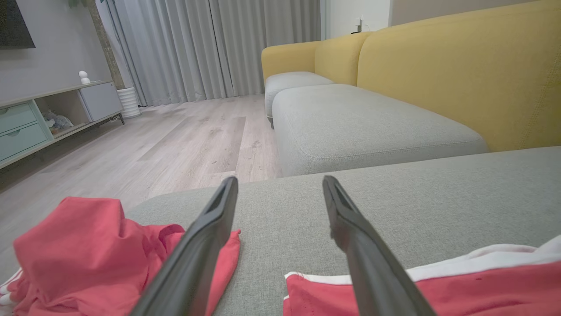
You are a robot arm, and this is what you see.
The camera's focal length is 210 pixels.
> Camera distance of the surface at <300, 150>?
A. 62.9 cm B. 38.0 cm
A. 62.9 cm
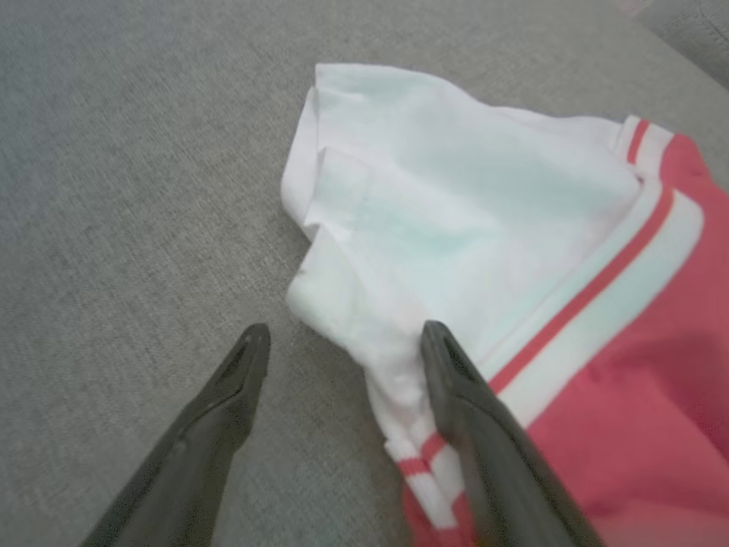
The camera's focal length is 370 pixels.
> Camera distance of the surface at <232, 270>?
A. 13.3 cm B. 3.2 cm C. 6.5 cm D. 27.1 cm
A. 13.3 cm
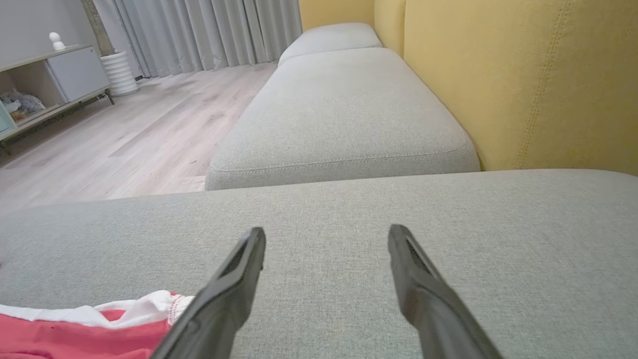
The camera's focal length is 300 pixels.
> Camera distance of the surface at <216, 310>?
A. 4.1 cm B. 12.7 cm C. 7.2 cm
C. 7.2 cm
